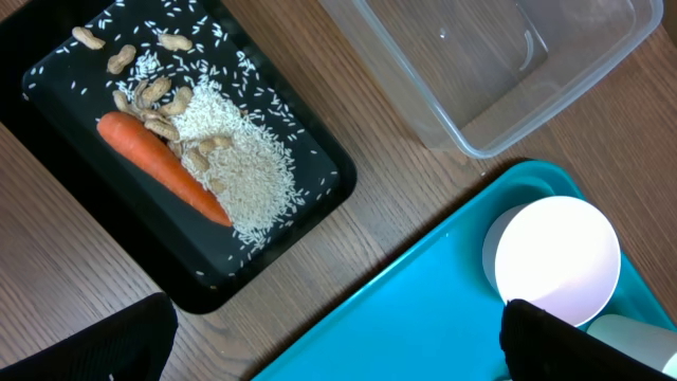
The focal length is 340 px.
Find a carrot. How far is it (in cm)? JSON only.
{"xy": [132, 141], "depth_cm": 27.9}
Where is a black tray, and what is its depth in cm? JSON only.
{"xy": [123, 199], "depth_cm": 30.4}
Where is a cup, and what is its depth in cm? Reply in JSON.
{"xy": [551, 249], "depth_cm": 33.3}
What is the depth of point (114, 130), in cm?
27.6
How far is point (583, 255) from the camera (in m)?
0.322
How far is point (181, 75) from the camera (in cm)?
30.2
